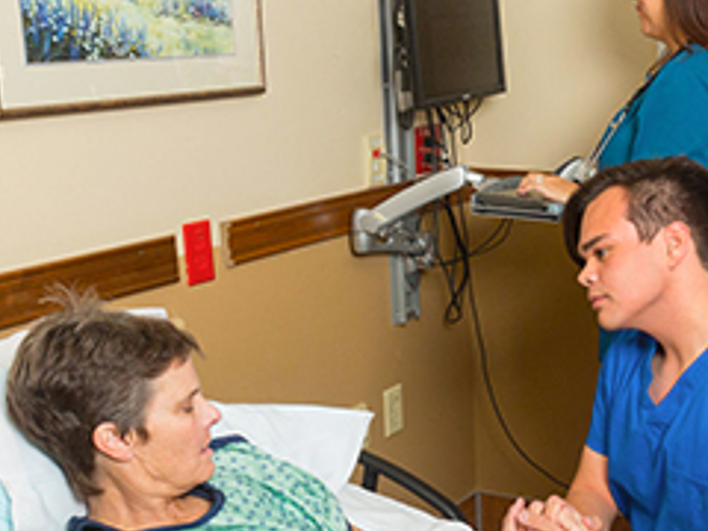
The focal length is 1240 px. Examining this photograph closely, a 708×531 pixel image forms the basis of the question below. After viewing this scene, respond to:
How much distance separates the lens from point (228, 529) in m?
1.58

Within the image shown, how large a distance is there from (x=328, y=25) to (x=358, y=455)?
107 cm

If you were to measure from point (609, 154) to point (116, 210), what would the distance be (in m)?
0.98

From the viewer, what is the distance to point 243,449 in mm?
1744

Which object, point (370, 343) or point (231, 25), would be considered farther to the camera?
point (370, 343)

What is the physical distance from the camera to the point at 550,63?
2.98 m

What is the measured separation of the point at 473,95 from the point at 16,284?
4.02 ft

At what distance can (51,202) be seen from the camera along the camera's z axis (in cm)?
208

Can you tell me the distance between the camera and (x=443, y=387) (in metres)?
3.17

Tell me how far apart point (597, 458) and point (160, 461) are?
73cm

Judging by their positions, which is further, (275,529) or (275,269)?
(275,269)

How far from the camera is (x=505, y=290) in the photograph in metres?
3.17

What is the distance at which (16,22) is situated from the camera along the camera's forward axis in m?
1.98

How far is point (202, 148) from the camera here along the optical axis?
7.78 ft

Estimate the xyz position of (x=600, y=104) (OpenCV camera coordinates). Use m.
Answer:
(0.59, -0.38, 2.94)

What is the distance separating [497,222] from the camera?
3.13 meters

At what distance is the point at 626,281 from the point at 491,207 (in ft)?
2.80

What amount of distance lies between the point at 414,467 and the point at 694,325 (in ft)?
4.79

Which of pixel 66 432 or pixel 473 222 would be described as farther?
pixel 473 222

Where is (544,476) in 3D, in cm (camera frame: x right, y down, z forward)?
(50, 56, 323)

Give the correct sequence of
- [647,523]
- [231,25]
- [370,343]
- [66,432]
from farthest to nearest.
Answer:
[370,343] → [231,25] → [647,523] → [66,432]

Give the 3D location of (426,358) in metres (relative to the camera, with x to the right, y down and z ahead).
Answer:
(0.18, 0.23, 3.09)

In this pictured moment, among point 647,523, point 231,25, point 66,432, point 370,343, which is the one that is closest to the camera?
point 66,432
